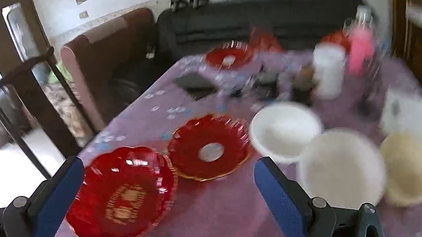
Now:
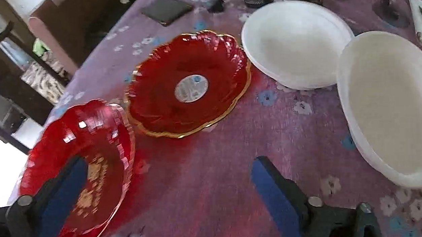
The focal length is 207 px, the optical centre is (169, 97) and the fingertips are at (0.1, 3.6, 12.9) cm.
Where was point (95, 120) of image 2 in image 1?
[141, 160]
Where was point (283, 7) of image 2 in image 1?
[282, 108]
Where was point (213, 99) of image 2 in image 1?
[225, 161]
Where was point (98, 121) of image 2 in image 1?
[144, 161]
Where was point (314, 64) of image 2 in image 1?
[294, 148]
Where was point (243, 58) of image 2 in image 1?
[249, 138]
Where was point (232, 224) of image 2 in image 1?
[229, 234]
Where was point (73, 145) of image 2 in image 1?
[119, 175]
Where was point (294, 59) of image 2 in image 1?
[281, 143]
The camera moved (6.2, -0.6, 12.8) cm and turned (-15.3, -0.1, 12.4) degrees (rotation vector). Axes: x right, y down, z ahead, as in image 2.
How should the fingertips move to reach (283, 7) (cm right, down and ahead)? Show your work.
In image 1: (282, 108)
Lens distortion: too large to triangulate
Depth ≈ 21.1 cm
Right of the camera ≈ 14.3 cm
Down from the camera ≈ -11.2 cm
From the fingertips = (right, down, depth) - fingertips = (14.3, -11.2, 21.1) - (0.1, 3.6, 12.9) = (14.2, -14.8, 8.2) cm
Is that point where the fingertips would close? no
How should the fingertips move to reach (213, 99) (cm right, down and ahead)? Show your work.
In image 1: (225, 161)
Lens distortion: too large to triangulate
Depth ≈ 23.7 cm
Right of the camera ≈ 5.2 cm
Down from the camera ≈ 0.3 cm
From the fingertips = (right, down, depth) - fingertips = (5.2, 0.3, 23.7) - (0.1, 3.6, 12.9) = (5.1, -3.3, 10.8) cm
Is that point where the fingertips would close? no
